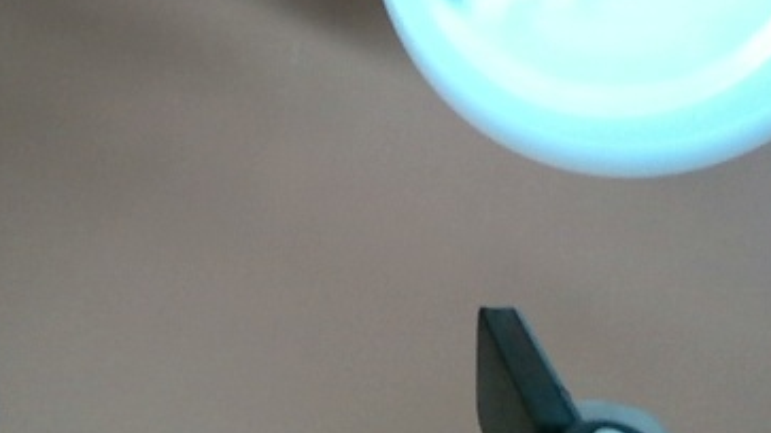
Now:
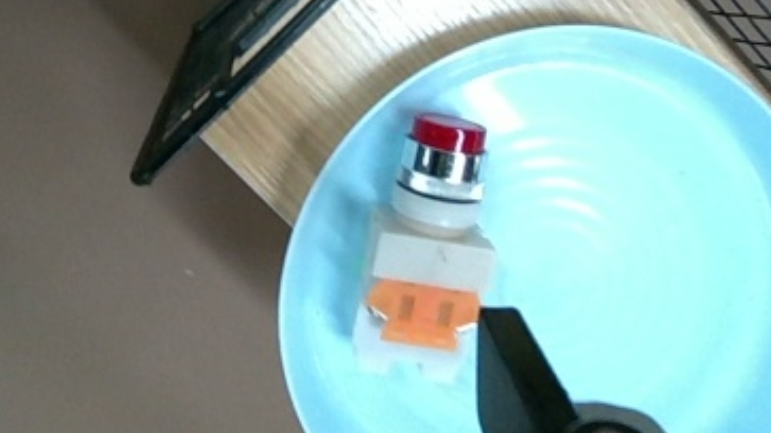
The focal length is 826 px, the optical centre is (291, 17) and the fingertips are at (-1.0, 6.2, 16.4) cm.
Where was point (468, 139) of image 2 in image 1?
out of view
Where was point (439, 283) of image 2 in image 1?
out of view
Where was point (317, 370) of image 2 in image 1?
[445, 34]
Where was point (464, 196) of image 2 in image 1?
out of view
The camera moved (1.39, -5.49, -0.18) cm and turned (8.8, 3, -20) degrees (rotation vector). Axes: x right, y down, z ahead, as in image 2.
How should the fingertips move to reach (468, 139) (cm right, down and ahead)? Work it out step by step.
In image 1: out of view, so can't triangulate
Depth by eye: about 25.0 cm
Right of the camera = (x - centre x) * depth / focal length = (468 - 291) * 25.0 / 826 = 5.4 cm
Down from the camera = (y - centre y) * depth / focal length = (139 - 17) * 25.0 / 826 = 3.7 cm
Offset = (right, down, depth) - fingertips = (5.4, 3.7, 25.0) - (-1.0, 6.2, 16.4) = (6.4, -2.5, 8.6) cm
Would closing now pinch that exact spot? no
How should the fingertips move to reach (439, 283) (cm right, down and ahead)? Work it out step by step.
In image 1: out of view, so can't triangulate
Depth by eye: about 24.8 cm
Right of the camera = (x - centre x) * depth / focal length = (439 - 291) * 24.8 / 826 = 4.4 cm
Down from the camera = (y - centre y) * depth / focal length = (283 - 17) * 24.8 / 826 = 8.0 cm
Offset = (right, down, depth) - fingertips = (4.4, 8.0, 24.8) - (-1.0, 6.2, 16.4) = (5.4, 1.8, 8.4) cm
Would closing now pinch that exact spot? no
